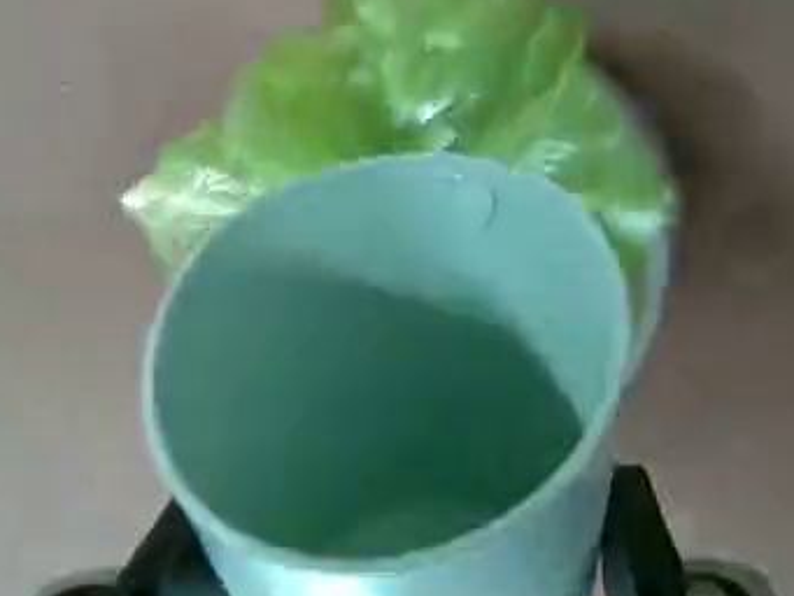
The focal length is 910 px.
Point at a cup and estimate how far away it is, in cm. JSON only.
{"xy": [385, 366], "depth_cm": 16.7}
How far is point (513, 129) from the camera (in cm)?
20.9
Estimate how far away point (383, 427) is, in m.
0.17
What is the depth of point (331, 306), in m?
0.16
